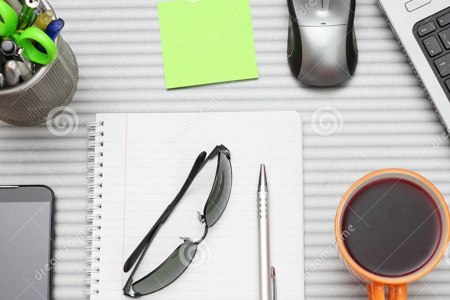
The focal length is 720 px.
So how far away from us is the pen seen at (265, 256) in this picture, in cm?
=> I'd estimate 54 centimetres.
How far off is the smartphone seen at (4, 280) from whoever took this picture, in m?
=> That's 0.55 metres.
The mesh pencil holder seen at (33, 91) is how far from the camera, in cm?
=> Depth: 52 centimetres.
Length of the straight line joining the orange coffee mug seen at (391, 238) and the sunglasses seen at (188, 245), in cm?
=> Just about 15 centimetres.
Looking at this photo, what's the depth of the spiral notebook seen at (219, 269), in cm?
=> That's 55 centimetres.
